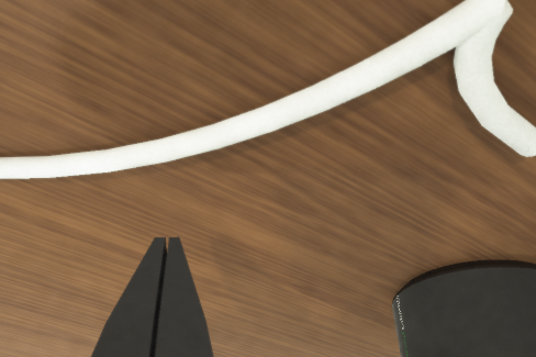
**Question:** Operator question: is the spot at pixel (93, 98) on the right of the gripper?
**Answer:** No

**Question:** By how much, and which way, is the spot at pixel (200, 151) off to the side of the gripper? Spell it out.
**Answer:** Right by nine millimetres

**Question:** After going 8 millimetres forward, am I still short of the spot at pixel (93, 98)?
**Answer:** Yes

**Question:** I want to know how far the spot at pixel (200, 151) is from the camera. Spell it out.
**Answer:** One hundred eighteen millimetres

